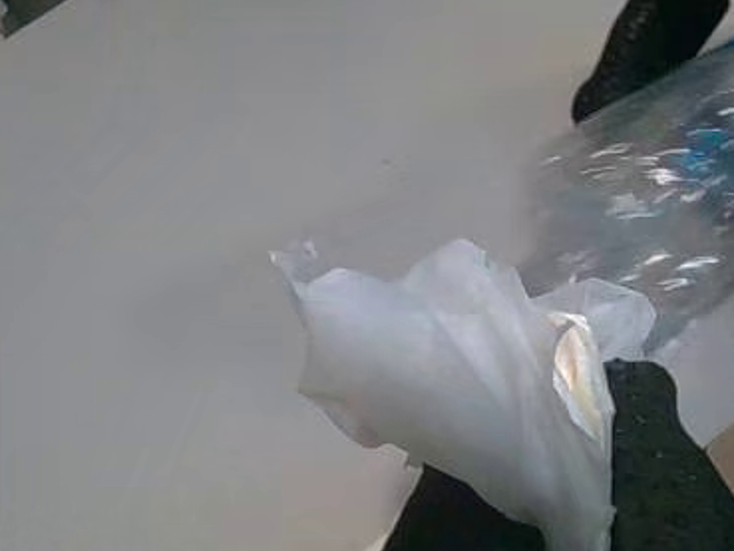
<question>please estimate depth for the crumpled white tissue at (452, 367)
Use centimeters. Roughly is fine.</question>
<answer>6 centimeters</answer>
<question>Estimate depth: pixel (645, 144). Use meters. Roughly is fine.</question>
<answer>0.20 meters</answer>
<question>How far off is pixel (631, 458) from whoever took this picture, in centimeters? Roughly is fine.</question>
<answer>6 centimeters</answer>
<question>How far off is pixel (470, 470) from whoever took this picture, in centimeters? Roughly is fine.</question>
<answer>6 centimeters</answer>
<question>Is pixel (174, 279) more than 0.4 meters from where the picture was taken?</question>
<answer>no</answer>
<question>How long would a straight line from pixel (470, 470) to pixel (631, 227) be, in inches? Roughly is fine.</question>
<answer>6 inches</answer>
